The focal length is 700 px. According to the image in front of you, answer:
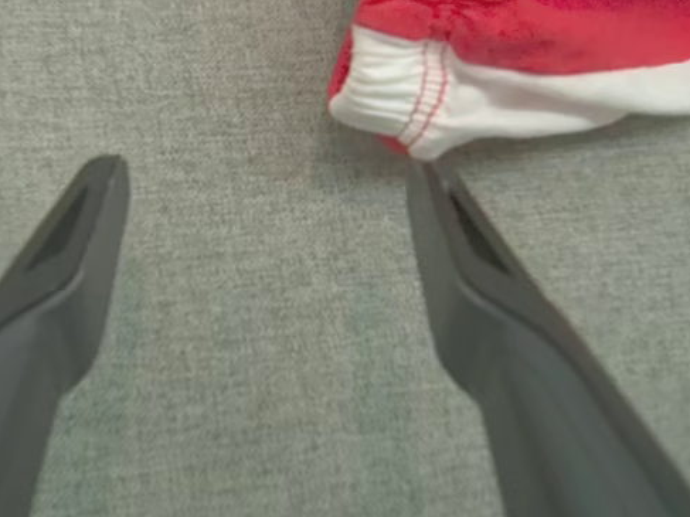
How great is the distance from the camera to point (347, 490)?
0.137m

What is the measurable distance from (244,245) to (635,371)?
0.293ft

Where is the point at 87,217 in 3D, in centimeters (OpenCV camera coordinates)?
(-3.4, -0.5, 8.7)

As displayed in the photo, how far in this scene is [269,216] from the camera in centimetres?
13.8

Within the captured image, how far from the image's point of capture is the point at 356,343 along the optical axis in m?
0.141

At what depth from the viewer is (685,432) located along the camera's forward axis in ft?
0.537

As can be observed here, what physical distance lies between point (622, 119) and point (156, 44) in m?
0.111

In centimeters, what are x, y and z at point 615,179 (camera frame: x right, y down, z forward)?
(6.2, -1.9, 16.6)

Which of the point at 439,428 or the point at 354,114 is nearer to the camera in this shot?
the point at 354,114

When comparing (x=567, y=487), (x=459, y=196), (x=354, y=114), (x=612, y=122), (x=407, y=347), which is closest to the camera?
(x=567, y=487)

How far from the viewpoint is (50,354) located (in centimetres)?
7.6

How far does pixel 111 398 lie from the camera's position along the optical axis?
124 mm

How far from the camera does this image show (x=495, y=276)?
3.37 inches

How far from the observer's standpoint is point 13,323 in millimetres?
72

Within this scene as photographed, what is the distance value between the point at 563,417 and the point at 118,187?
6.2 centimetres

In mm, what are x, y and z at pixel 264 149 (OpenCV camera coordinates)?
(-16, -23, 140)

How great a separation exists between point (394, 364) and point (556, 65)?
6.6 cm

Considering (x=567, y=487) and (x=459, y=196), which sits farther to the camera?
(x=459, y=196)

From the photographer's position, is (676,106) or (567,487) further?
(676,106)

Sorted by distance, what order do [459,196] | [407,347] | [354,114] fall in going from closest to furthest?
1. [459,196]
2. [354,114]
3. [407,347]

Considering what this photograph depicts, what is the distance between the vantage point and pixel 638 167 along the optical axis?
169 mm

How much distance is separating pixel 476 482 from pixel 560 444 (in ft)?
0.258

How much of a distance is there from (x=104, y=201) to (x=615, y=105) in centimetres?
10.9
